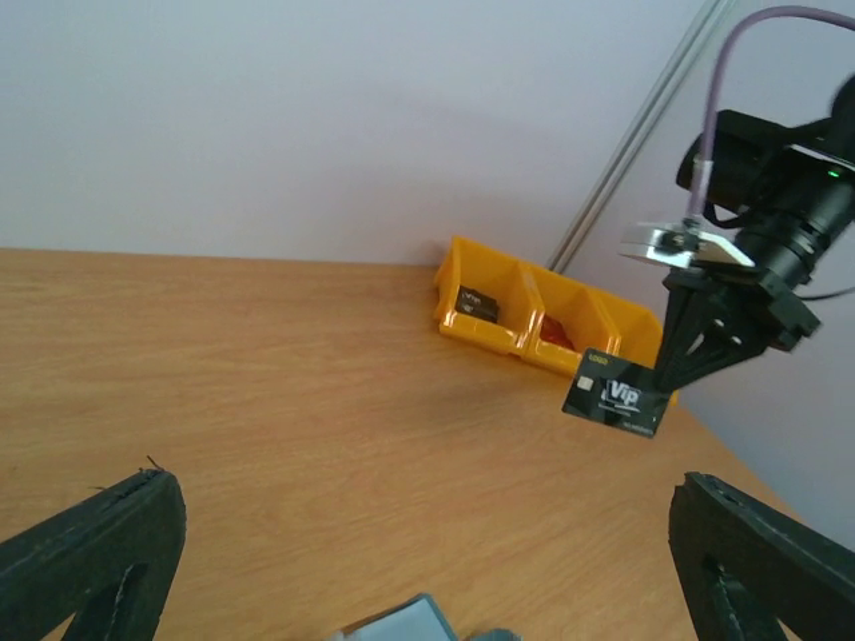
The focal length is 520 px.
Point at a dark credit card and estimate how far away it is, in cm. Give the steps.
Location: (612, 393)
Edge pixels: (608, 425), (629, 362)
Size in the image = sqrt((629 - 608)^2 + (425 - 362)^2) = 66 px
True size ≈ 5.2 cm
Depth = focal length * true size / size in the image = 520 * 5.2 / 66 = 41.0 cm
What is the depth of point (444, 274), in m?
0.753
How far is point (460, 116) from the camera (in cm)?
69.4
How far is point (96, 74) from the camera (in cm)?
46.4
